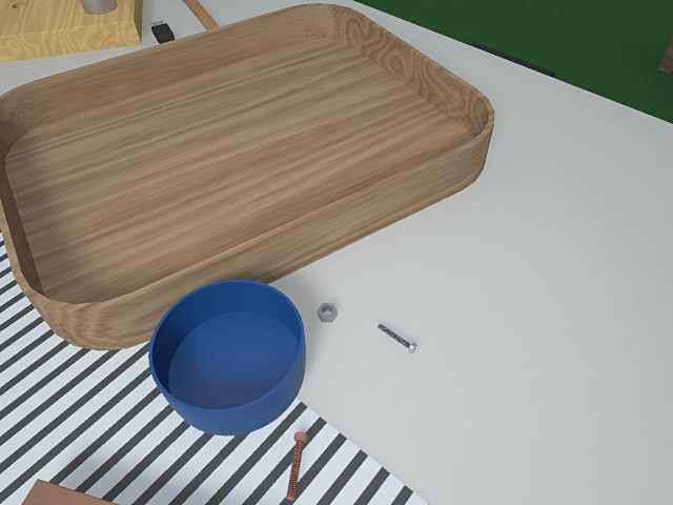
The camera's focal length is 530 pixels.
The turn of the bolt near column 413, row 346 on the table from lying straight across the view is 41 deg.
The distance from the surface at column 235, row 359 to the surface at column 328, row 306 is 6 cm.
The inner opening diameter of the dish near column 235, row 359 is 7 cm.
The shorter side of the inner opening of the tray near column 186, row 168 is 24 cm.
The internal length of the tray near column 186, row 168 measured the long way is 30 cm.
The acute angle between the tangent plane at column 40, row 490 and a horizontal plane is 0 deg.
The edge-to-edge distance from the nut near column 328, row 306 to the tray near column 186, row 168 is 3 cm.
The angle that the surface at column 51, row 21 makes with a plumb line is 90 deg.
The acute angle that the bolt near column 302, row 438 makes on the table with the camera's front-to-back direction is 9 deg.
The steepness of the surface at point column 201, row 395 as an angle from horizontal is 0 deg.
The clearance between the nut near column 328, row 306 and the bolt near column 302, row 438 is 7 cm.
